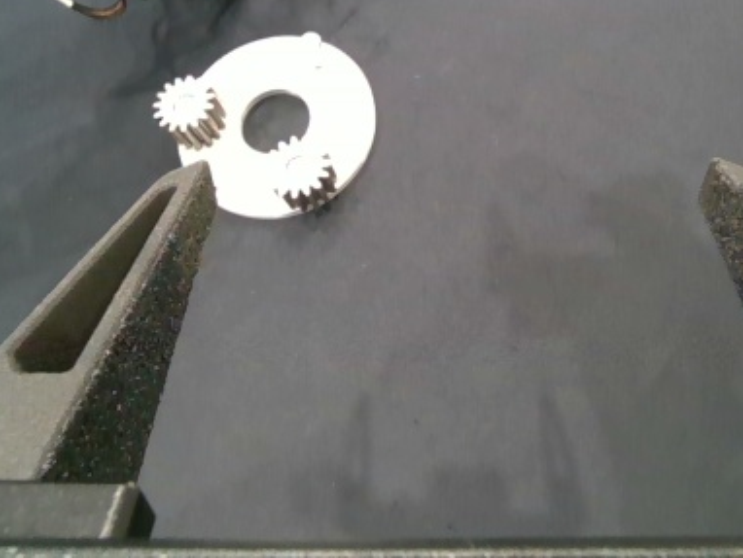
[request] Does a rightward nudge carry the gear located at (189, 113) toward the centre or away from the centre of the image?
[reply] Toward the centre.
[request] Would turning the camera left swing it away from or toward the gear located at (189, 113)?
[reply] Toward.
